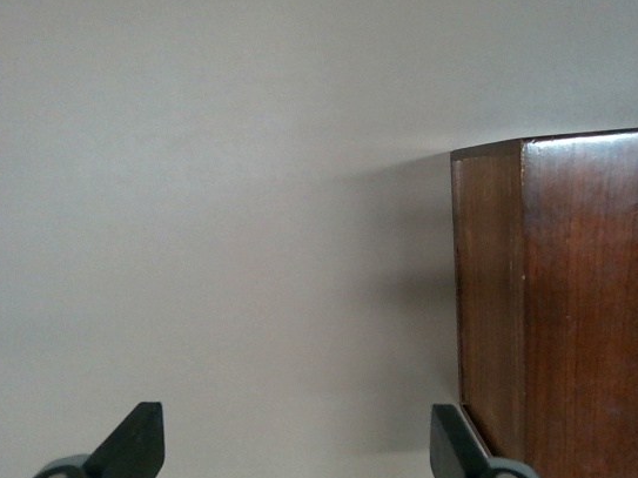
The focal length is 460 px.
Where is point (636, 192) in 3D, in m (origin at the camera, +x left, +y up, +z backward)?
(-0.258, 0.038, -0.364)

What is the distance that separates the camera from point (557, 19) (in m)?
0.547

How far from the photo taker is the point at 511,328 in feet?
1.345

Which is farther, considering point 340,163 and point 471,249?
point 340,163

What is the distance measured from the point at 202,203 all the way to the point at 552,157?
0.404 metres

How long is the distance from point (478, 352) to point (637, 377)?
0.163 m

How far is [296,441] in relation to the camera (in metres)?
0.628

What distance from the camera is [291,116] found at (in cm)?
56.9

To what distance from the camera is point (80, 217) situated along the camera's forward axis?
0.591m

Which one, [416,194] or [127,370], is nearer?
[416,194]

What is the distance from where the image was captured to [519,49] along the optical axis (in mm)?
553

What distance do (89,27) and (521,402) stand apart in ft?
2.066

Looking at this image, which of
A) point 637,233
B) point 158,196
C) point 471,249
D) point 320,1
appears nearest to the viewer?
point 637,233

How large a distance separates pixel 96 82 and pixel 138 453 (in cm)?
55.3

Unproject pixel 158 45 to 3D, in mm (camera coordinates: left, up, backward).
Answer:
(195, 234, -560)

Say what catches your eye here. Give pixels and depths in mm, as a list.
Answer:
- box (581,309): 378 mm

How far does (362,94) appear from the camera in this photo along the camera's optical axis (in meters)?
0.564

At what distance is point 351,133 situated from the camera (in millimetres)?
570
